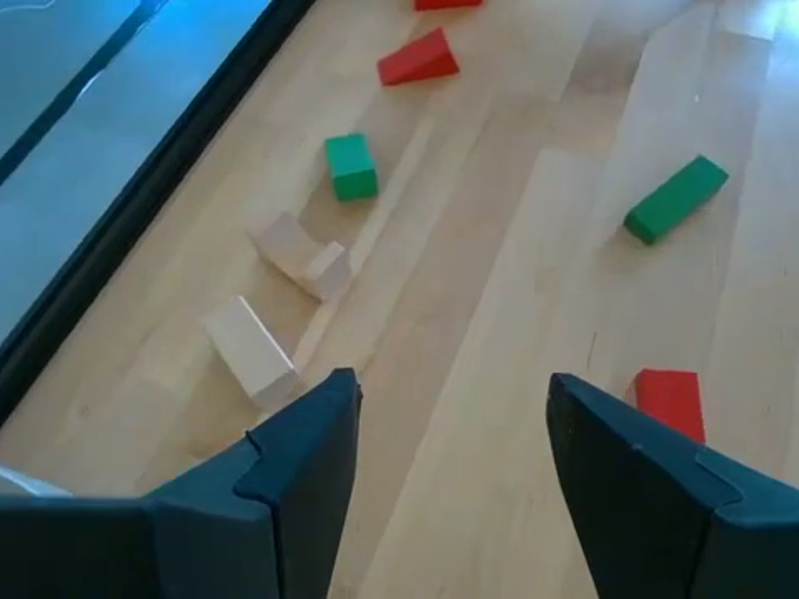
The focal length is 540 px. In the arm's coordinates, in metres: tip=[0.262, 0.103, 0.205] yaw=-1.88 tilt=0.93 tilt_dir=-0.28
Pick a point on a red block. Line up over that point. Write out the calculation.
Red block: pixel (425, 60)
Spot straight below the gripper: (444, 558)
Offset right in the image: about -0.001 m
Offset up in the image: about 0.362 m
Image right, in the arm's axes = (cos(yaw), sin(yaw)) = (cos(-1.88), sin(-1.88)) = (-0.304, -0.953)
Image up, in the arm's axes = (-sin(yaw), cos(yaw)) = (0.953, -0.304)
Move = offset right * image right + offset up * image up = -0.001 * (-0.304, -0.953) + 0.362 * (0.953, -0.304) = (0.345, -0.109) m
New position = tip + move = (0.262, 0.103) + (0.345, -0.109) = (0.607, -0.006) m
Distance to move = sqrt(0.345^2 + (-0.109)^2) = 0.362 m
Lined up already (within 0.02 m)? 0.362 >= 0.02, so no
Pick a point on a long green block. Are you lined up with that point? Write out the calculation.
Long green block: pixel (688, 190)
Spot straight below the gripper: (444, 558)
Offset right in the image: about 0.174 m
Offset up in the image: about 0.221 m
Image right, in the arm's axes = (cos(yaw), sin(yaw)) = (cos(-1.88), sin(-1.88)) = (-0.304, -0.953)
Image up, in the arm's axes = (-sin(yaw), cos(yaw)) = (0.953, -0.304)
Move = offset right * image right + offset up * image up = 0.174 * (-0.304, -0.953) + 0.221 * (0.953, -0.304) = (0.158, -0.233) m
New position = tip + move = (0.262, 0.103) + (0.158, -0.233) = (0.420, -0.130) m
Distance to move = sqrt(0.158^2 + (-0.233)^2) = 0.282 m
Lined up (within 0.02 m)? 0.282 >= 0.02, so no
